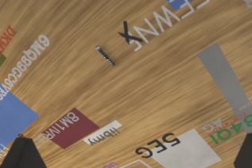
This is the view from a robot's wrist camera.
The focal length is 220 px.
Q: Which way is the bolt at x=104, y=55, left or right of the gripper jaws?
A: left
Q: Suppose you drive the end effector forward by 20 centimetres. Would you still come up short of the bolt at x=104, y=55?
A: no
